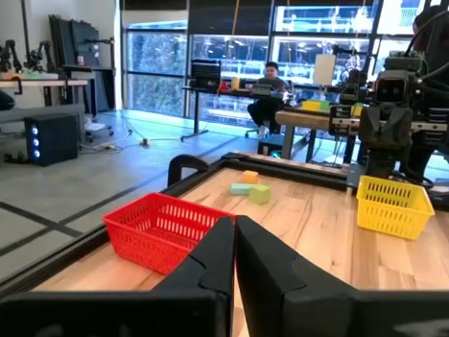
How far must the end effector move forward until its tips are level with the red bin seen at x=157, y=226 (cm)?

33.7

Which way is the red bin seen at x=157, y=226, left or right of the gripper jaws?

left

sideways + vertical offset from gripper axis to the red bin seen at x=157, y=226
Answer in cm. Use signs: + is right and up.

(-8.5, -18.5)

